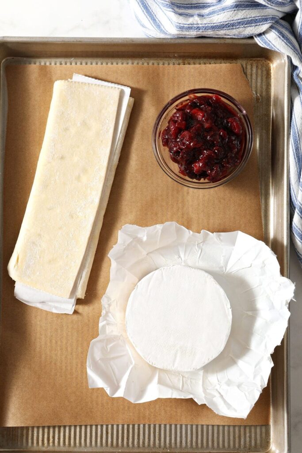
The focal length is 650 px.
Prompt: Judging by the image, how wide do you think the folded puff pastry sheet at (65,187) is?
Response: roughly 7.5 centimetres

Prompt: Would a ruler show the round white brie cheese as wider than 5 centimetres? Return a boolean.
Response: true

Prompt: I'm curious how wide the cranberry chutney is.
Response: roughly 9.5 centimetres

Prompt: I'm curious how wide the crumpled white paper at (246,331) is.
Response: roughly 22.4 centimetres

Prompt: Before I do anything, I need to know how wide the glass bowl is.
Response: roughly 10.9 centimetres

Prompt: Give an estimate of the distance between the cranberry chutney at (204,137) and the crumpled white paper at (246,331).
Response: roughly 21.6 centimetres

